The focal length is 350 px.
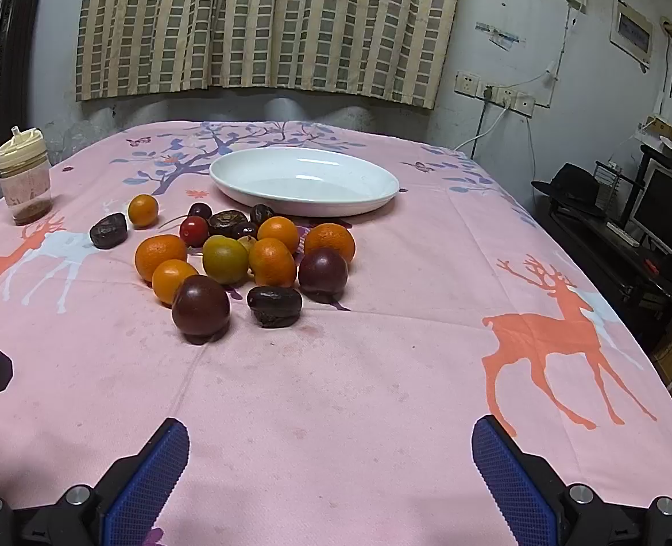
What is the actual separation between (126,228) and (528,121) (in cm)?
145.0

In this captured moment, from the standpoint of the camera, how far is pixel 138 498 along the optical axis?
62mm

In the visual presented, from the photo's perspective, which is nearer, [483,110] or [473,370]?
[473,370]

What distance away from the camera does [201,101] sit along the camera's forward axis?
46.88 inches

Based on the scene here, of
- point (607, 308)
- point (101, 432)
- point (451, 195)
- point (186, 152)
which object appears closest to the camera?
point (101, 432)

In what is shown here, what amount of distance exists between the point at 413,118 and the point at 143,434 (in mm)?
1345

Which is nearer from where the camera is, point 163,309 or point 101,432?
point 101,432

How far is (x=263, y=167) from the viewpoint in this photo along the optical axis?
0.532 metres

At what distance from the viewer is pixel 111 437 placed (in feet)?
0.478

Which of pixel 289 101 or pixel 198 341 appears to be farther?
pixel 289 101

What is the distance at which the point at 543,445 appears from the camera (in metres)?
0.175

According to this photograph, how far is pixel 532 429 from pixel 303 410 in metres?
0.147

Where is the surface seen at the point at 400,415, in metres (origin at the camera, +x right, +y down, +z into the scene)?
(0.037, 0.080, 0.188)

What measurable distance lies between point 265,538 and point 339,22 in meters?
1.320

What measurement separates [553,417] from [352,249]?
20.9 cm

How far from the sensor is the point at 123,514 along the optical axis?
0.177ft

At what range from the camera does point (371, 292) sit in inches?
11.60

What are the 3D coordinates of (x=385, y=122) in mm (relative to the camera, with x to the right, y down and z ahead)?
(187, -578, 1256)

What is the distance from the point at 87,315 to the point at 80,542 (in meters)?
0.237

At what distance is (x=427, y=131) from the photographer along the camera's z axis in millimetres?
1267

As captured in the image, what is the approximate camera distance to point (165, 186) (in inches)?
17.79

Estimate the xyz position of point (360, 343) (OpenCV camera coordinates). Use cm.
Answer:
(1.7, 4.8, 23.7)

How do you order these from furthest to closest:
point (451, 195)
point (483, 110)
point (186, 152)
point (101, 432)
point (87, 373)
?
point (483, 110), point (186, 152), point (451, 195), point (87, 373), point (101, 432)
